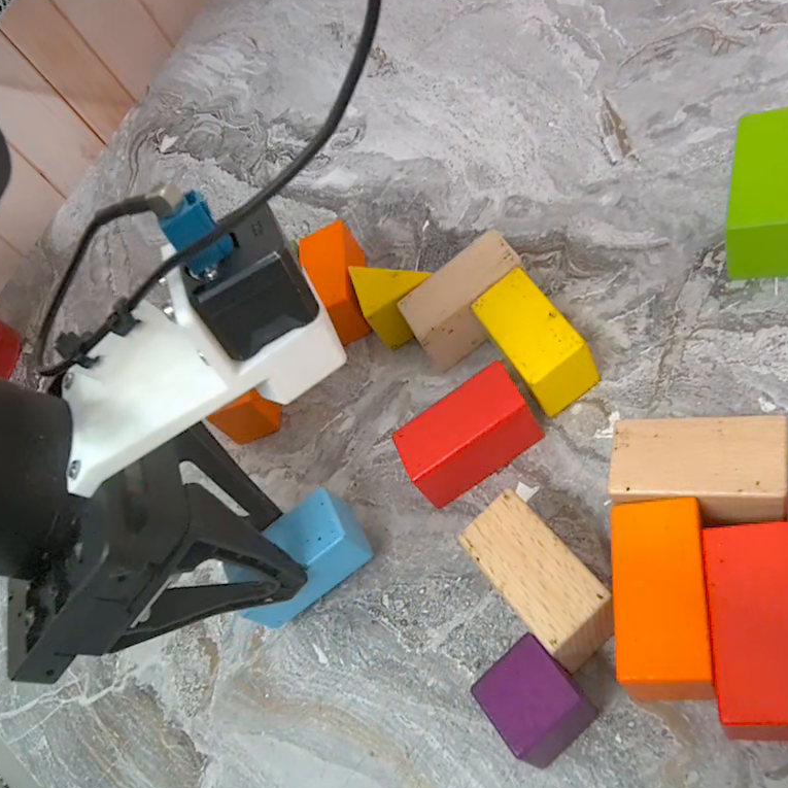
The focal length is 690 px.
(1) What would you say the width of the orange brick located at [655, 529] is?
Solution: ~2.9 cm.
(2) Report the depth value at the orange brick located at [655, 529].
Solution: ~24.1 cm.
